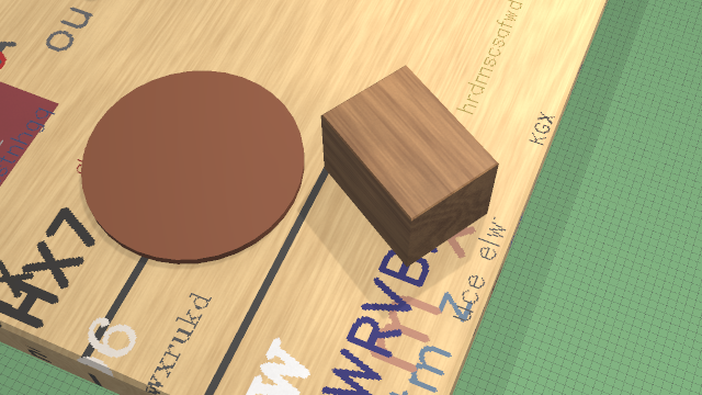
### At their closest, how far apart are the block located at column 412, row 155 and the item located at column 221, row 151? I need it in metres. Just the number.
0.009

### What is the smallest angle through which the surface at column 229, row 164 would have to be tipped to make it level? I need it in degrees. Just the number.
0

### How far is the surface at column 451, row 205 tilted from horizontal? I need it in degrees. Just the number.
90

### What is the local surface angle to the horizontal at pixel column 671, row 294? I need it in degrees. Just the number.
0

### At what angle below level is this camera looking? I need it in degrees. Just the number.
60

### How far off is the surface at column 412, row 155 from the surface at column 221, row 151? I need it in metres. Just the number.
0.091

